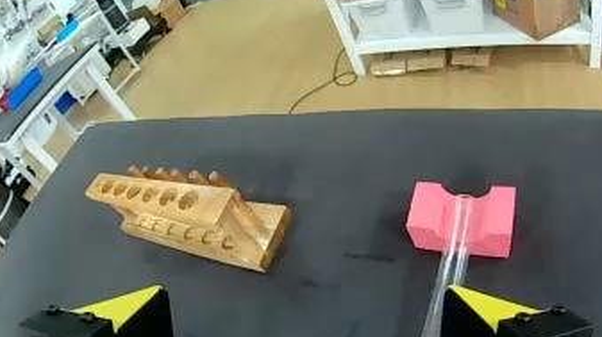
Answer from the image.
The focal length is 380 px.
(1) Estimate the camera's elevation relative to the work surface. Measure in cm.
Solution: 28.0 centimetres
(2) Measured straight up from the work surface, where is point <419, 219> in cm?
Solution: 3.8 centimetres
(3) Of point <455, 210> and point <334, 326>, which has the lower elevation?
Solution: point <334, 326>
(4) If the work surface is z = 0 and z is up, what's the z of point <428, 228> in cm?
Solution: 3.5 centimetres
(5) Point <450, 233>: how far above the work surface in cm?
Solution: 2.9 centimetres
